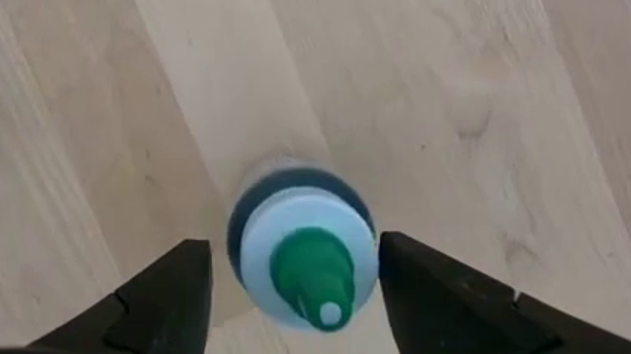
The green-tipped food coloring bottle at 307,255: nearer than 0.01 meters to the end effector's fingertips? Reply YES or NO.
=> NO
